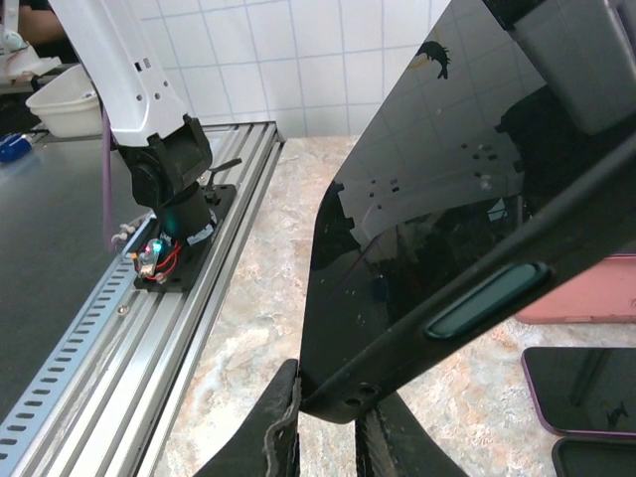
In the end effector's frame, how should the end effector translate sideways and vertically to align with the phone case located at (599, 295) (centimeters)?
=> 25.5 cm to the right, 13.2 cm down
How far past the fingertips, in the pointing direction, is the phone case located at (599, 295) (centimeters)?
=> 23.3 cm
